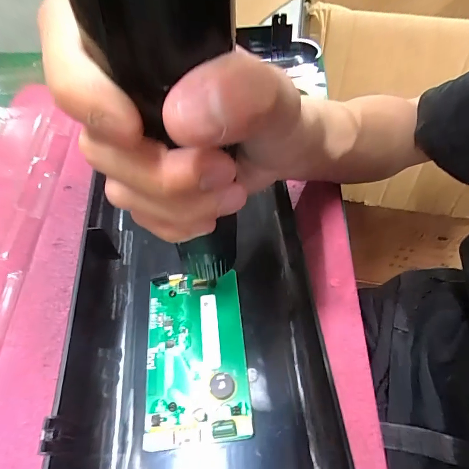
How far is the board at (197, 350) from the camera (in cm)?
21.3
